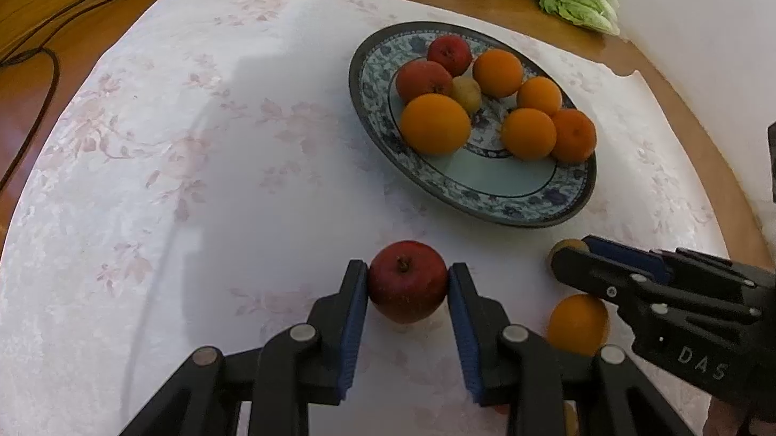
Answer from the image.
If a banner gradually covered the image from the bottom up, which of the round orange near column 529, row 136 or the red apple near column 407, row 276 would be hidden first?
the red apple
In a mirror-image copy of this picture, where would the red apple be relative to the round orange near column 529, row 136: left or right?
right
In the image, which direction should the round orange near column 529, row 136 be nudged to increase its distance from the red apple, right or left?
right
With one ping from a sonar on the camera, would it pick up the echo off the round orange near column 529, row 136 before the one off the red apple?
no
If pixels are streamed from the bottom row upward, does the round orange near column 529, row 136 arrive before the red apple?
no
